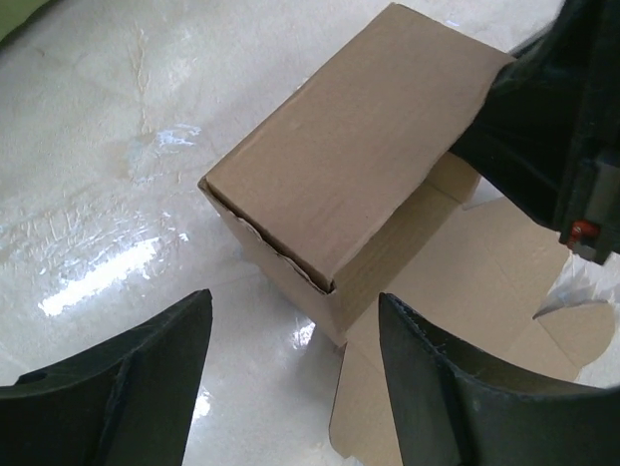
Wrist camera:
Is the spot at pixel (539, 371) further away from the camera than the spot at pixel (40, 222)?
yes
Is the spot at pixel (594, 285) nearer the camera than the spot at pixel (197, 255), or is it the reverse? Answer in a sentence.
That's the spot at pixel (197, 255).
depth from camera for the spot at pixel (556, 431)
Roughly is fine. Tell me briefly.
About 5 cm.
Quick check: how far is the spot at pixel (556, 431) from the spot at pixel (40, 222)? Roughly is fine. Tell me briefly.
About 24 cm apart.
